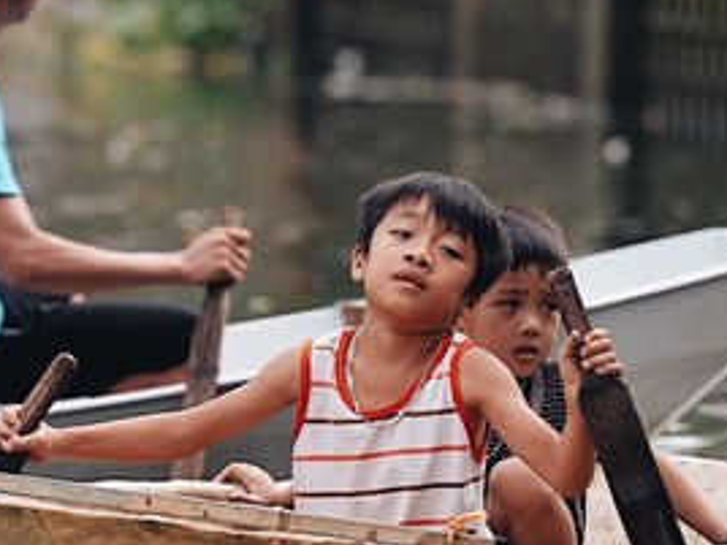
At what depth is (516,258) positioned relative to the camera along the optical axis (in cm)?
1531

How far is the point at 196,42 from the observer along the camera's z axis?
2108 inches

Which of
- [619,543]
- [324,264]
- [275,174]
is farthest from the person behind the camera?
[275,174]

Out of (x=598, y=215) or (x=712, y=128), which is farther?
(x=712, y=128)

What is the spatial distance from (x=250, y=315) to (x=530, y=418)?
1165 centimetres

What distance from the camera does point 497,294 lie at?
15389 mm

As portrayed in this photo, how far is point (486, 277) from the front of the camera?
14447 mm

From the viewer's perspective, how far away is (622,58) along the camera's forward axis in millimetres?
44660

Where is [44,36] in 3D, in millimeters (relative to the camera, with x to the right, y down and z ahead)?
(-2358, -1747, 56824)

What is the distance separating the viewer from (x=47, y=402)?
14.2m

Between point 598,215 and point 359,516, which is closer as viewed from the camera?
point 359,516

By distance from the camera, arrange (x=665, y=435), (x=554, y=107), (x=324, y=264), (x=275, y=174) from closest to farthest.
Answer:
(x=665, y=435) < (x=324, y=264) < (x=275, y=174) < (x=554, y=107)

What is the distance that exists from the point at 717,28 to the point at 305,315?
22444 millimetres

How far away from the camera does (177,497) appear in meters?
13.7

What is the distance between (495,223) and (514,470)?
46cm

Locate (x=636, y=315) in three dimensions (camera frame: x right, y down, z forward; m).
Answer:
(0.66, 0.11, 18.67)

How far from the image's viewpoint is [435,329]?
47.4 ft

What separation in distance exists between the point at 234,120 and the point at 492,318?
1145 inches

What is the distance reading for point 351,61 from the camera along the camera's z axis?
5159 centimetres

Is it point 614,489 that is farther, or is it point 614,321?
point 614,321

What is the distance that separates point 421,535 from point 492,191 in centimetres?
2084

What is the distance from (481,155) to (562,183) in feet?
9.55

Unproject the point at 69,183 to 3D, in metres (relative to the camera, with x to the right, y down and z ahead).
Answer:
(-1.40, -0.43, 36.55)
